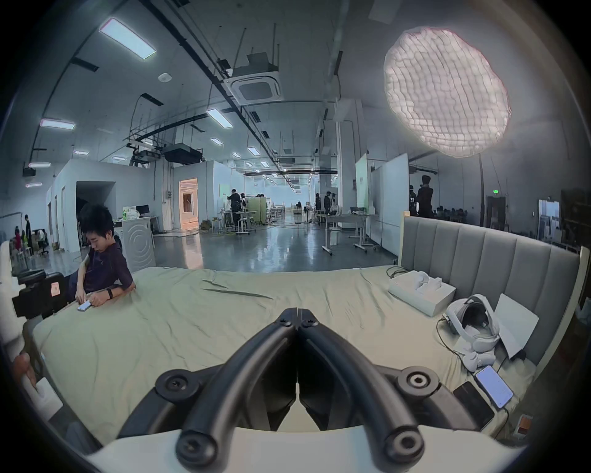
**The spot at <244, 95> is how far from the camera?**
Its depth is about 107 in.

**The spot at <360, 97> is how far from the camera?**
Its depth is about 184 in.

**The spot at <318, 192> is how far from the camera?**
Its depth is about 273 in.

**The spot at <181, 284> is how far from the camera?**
Its depth is about 34 in.

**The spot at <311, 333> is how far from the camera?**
Its depth is about 3 in.

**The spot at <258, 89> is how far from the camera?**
Its depth is about 101 in.

